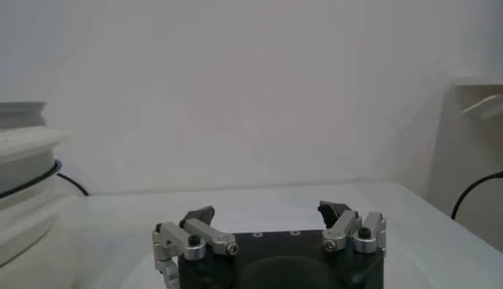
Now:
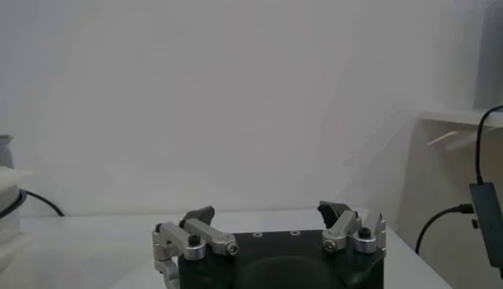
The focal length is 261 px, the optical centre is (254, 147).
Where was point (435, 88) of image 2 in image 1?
[470, 51]
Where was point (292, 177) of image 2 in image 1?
[317, 150]
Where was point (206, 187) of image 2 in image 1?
[229, 163]
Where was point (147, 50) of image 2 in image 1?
[166, 22]
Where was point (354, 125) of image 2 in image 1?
[382, 94]
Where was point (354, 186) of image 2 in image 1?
[382, 159]
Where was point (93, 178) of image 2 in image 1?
[115, 157]
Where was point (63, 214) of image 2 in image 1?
[88, 194]
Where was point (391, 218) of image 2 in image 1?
[420, 189]
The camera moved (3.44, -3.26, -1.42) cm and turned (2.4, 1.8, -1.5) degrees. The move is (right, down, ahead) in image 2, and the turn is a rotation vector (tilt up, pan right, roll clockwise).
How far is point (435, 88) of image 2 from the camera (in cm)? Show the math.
Same point in image 1: (470, 51)
Lens distortion: small
Without the rotation = (470, 51) rotated by (-2.4, -1.8, 1.5) degrees = (456, 71)
Parallax in x = 456 - 435 = 21 px
Pixels from centre = 456 - 254 = 202 px
Depth = (focal length * move right - pixels from centre * move ahead) / parallax = (261 * 3.44 - 202 * (-1.42)) / 21 = (897.84 - (-286.84)) / 21 = 1184.68 / 21 = 56.4 cm
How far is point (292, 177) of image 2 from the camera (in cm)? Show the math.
Same point in image 1: (317, 150)
Lens distortion: small
Without the rotation = (317, 150) rotated by (-2.4, -1.8, 1.5) degrees = (308, 162)
Parallax in x = 308 - 292 = 16 px
Pixels from centre = 308 - 254 = 54 px
Depth = (focal length * move right - pixels from centre * move ahead) / parallax = (261 * 3.44 - 54 * (-1.42)) / 16 = (897.84 - (-76.68)) / 16 = 974.52 / 16 = 60.9 cm
